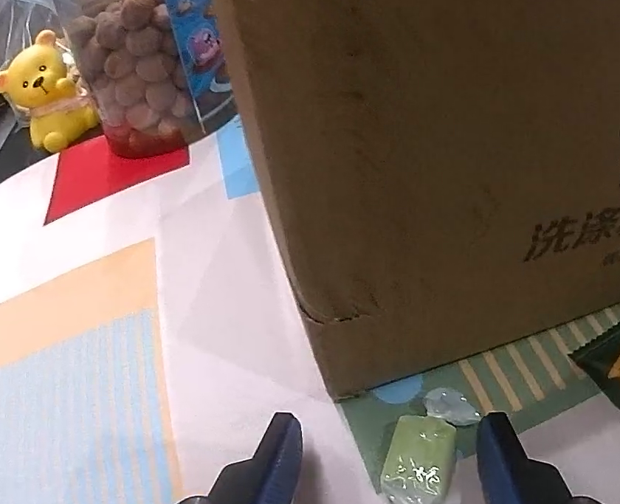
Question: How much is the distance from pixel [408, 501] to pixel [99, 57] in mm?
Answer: Roughly 249 millimetres

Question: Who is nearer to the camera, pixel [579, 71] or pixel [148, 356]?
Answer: Pixel [579, 71]

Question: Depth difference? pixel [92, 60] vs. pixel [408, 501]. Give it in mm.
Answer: Roughly 109 millimetres

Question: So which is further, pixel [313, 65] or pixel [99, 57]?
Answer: Pixel [99, 57]

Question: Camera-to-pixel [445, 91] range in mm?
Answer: Roughly 62 millimetres

